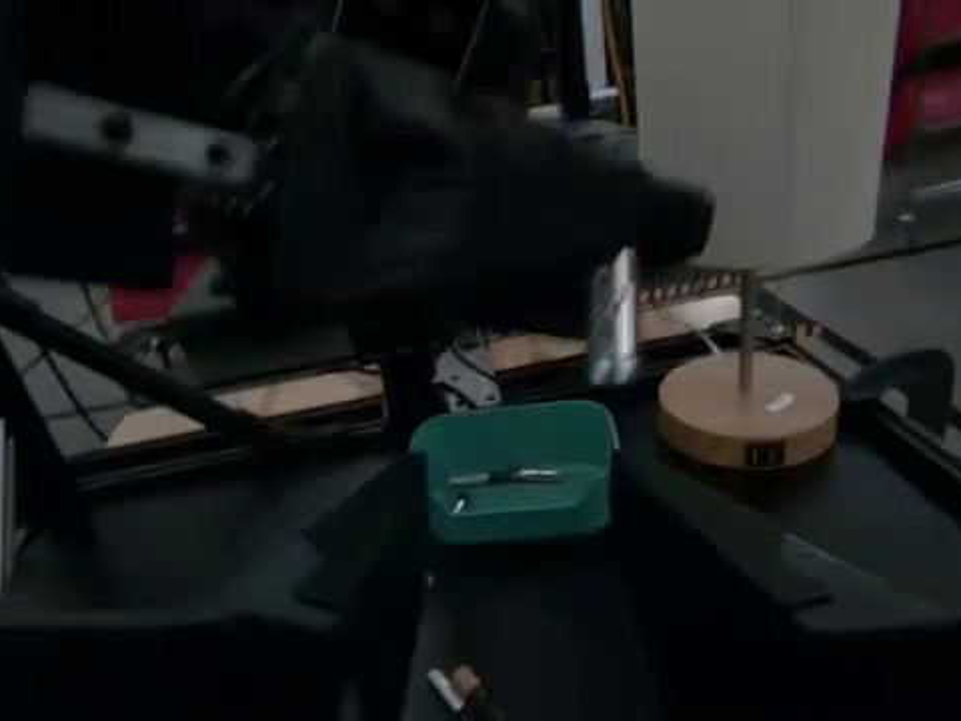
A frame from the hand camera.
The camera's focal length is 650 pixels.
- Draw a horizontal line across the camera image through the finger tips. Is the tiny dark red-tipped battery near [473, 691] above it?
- No.
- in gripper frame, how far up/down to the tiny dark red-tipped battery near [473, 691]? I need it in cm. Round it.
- The gripper should go 24 cm down.
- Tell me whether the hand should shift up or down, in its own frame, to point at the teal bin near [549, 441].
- Move the gripper down.
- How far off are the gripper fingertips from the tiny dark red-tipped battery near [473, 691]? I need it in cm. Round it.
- 30 cm, roughly.
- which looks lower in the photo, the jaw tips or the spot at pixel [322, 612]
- The spot at pixel [322, 612] is lower in the photo.
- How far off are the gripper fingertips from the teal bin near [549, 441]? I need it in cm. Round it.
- 43 cm, roughly.
